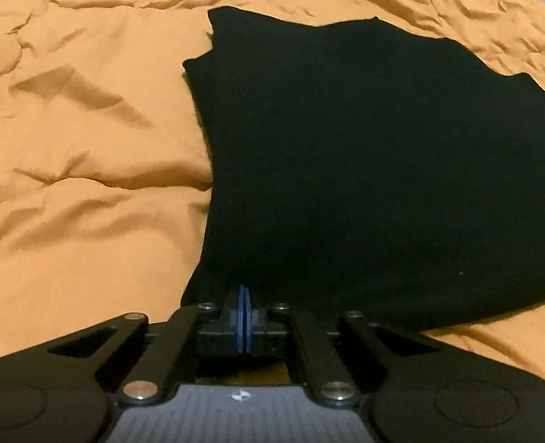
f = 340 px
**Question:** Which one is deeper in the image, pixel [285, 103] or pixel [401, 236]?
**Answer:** pixel [285, 103]

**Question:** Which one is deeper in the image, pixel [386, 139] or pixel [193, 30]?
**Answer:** pixel [193, 30]

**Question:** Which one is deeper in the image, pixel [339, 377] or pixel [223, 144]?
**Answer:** pixel [223, 144]

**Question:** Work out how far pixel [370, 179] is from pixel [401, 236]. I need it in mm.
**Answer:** 39

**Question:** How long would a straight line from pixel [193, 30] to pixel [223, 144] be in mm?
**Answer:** 198

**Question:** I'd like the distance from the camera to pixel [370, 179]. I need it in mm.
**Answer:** 188

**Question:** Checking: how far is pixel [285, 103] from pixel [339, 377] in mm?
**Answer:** 189

